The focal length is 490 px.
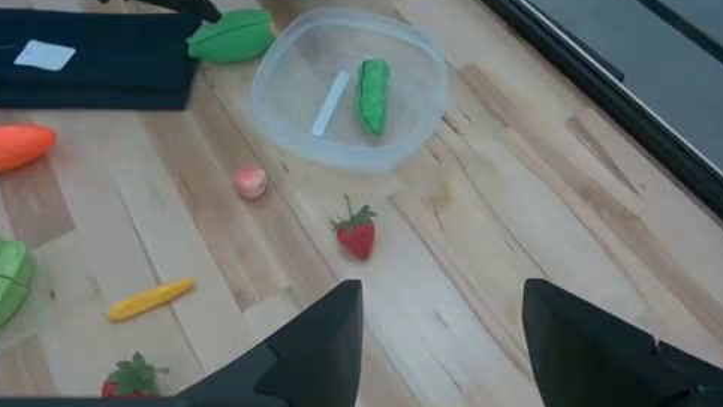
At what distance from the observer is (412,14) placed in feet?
1.868

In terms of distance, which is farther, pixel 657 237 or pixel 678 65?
pixel 678 65

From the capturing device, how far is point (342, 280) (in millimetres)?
407

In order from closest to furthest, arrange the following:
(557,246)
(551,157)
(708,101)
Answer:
(557,246)
(551,157)
(708,101)

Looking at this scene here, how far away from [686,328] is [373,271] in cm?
26.1

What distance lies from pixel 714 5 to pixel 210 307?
7.833 feet

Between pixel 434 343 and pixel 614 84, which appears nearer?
pixel 434 343

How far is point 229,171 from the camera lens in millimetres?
465

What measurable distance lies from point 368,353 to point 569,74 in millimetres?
363

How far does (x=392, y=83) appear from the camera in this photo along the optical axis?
0.510 metres

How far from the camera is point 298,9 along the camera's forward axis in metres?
0.578

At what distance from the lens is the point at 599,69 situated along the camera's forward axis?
495 millimetres

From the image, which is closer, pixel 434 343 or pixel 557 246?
pixel 434 343

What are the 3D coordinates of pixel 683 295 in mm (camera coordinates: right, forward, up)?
(272, 388, -78)

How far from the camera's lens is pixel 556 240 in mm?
418

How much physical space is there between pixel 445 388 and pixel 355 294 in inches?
11.65

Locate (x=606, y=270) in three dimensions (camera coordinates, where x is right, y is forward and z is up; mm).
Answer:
(212, 402, -57)

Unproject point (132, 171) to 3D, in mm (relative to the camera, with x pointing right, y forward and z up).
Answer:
(-212, 468, 30)

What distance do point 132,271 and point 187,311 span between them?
0.207 feet

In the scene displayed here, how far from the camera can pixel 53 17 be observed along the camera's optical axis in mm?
554

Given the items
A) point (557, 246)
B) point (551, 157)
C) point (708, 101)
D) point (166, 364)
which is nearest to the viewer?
point (166, 364)

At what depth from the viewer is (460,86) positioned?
1.678 feet

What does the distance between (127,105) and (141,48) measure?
0.071 metres
